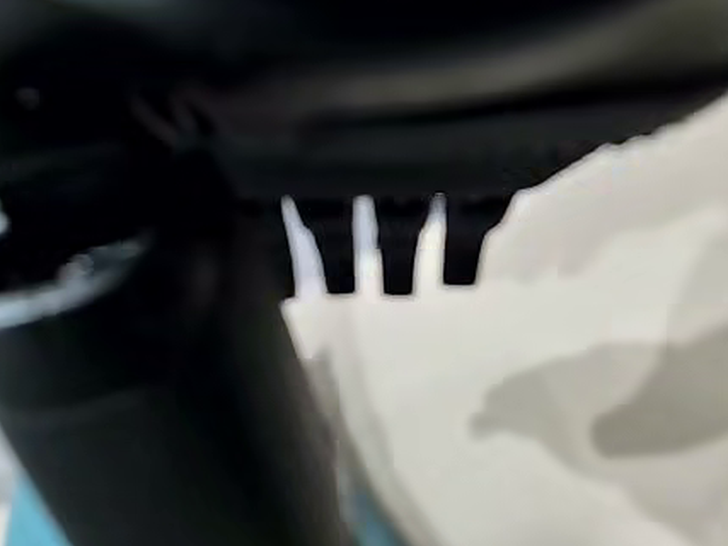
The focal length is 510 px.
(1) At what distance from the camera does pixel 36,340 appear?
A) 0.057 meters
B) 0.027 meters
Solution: A
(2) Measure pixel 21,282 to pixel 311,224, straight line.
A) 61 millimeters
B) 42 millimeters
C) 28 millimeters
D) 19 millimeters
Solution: A
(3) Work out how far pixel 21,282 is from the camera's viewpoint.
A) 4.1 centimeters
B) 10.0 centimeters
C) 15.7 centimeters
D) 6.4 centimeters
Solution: D
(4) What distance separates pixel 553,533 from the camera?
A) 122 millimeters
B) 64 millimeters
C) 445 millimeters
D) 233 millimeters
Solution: D
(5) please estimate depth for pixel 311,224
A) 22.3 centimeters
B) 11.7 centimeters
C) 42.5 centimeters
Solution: B
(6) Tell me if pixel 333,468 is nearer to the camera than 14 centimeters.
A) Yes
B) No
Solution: A
